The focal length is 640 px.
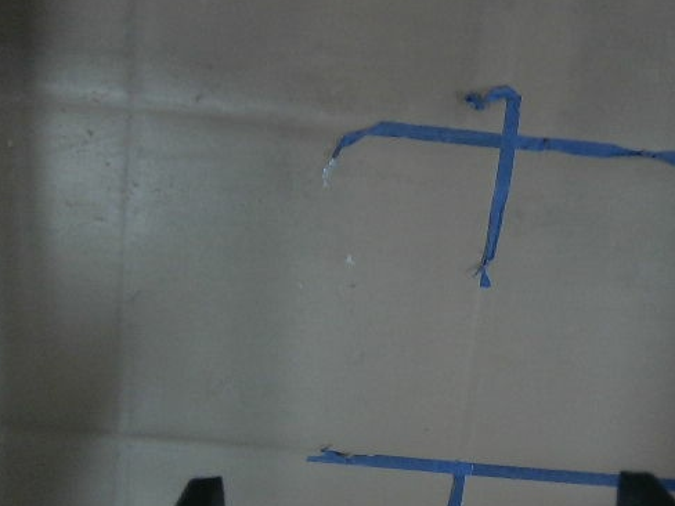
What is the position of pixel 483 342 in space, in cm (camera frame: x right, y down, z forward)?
(10.4, 6.3, 45.1)

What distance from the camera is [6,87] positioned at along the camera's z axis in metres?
0.428

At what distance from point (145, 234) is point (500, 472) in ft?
1.007

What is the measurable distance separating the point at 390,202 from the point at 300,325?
107mm

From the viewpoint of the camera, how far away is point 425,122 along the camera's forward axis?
423 millimetres

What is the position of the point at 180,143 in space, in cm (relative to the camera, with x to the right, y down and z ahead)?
(-10.3, -7.3, 43.1)

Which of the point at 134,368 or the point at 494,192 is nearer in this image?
the point at 494,192

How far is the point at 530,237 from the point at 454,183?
6.5cm

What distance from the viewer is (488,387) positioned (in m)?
0.458

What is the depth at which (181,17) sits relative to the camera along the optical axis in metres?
0.415

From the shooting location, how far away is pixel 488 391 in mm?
458

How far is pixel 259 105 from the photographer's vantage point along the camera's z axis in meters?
0.424

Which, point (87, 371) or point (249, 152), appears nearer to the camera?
point (249, 152)

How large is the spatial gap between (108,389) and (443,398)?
0.786ft

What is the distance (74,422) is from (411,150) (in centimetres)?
30.9

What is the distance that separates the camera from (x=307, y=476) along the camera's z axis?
1.557 feet

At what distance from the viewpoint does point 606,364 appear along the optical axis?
452 mm

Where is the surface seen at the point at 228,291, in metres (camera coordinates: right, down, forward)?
(-0.075, 0.026, 0.449)

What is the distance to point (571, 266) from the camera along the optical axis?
43.9 centimetres

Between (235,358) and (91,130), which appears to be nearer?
(91,130)

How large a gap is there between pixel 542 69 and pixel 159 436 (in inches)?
14.54
